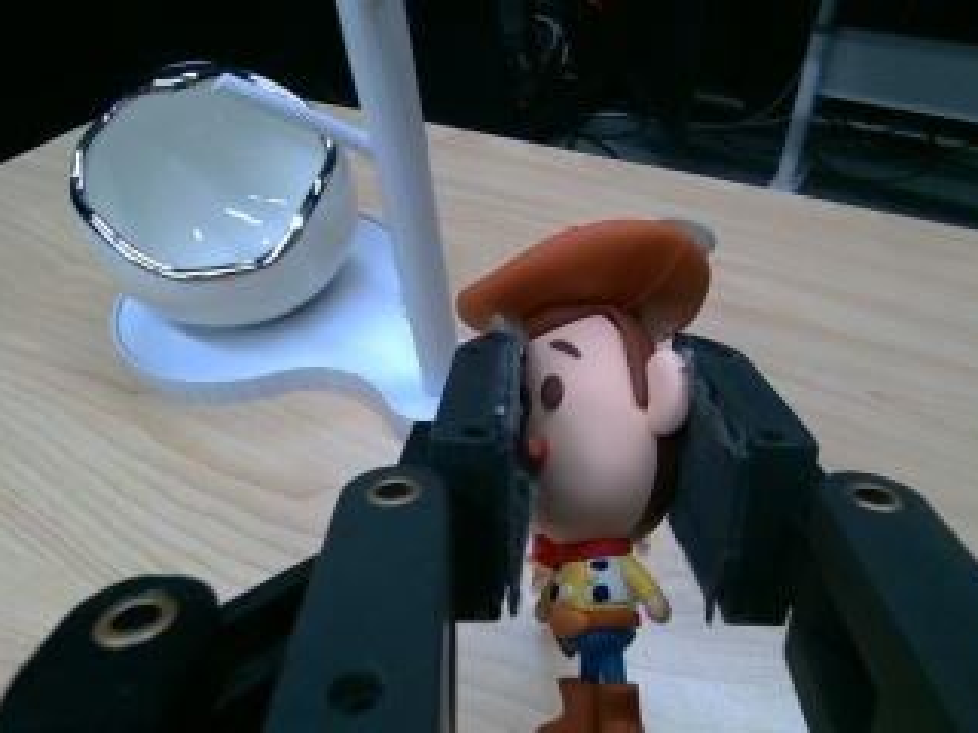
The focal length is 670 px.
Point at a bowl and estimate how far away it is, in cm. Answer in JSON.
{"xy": [209, 187], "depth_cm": 37.7}
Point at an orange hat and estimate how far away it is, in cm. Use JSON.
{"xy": [618, 264], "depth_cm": 9.8}
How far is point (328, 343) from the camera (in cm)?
34.7
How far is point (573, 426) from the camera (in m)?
0.094
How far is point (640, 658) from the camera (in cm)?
23.7
